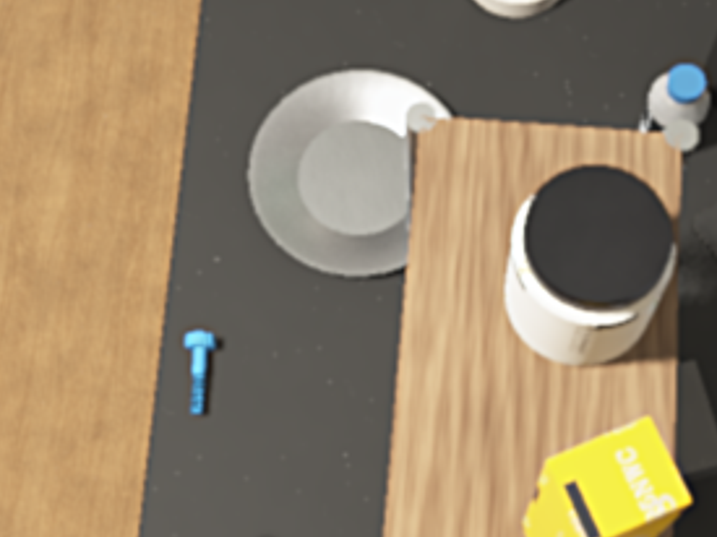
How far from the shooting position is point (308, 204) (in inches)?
52.23

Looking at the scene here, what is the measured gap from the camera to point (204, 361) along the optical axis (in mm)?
1278

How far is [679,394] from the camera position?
1.213 m

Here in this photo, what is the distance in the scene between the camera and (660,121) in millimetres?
1265

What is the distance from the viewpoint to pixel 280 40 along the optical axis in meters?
1.380

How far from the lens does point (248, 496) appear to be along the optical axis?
1.257 metres
